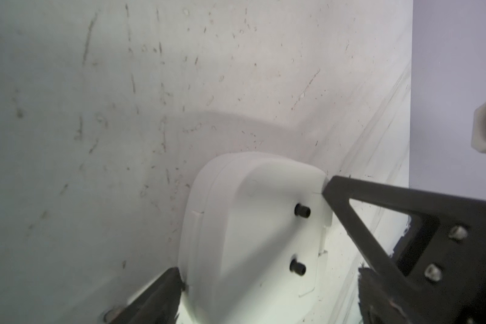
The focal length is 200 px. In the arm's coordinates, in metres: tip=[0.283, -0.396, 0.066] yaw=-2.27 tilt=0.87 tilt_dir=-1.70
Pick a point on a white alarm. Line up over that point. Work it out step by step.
White alarm: at (253, 237)
Going straight down, the gripper lands at: (259, 272)
Error right in the image ~ -0.004 m
Error up in the image ~ 0.017 m
Image right, in the arm's axes = (cos(yaw), sin(yaw)) = (cos(-2.27), sin(-2.27)) = (-0.644, -0.765)
Image up, in the arm's axes = (-sin(yaw), cos(yaw)) = (0.765, -0.644)
Move = error right * image right + error up * image up = -0.004 * (-0.644, -0.765) + 0.017 * (0.765, -0.644) = (0.016, -0.008) m
New position = tip + move = (0.283, -0.396) + (0.016, -0.008) = (0.299, -0.404) m
Length of the move = sqrt(0.016**2 + (-0.008)**2) = 0.018 m
Lined up before moving (within 0.02 m)? 0.018 < 0.02, so yes
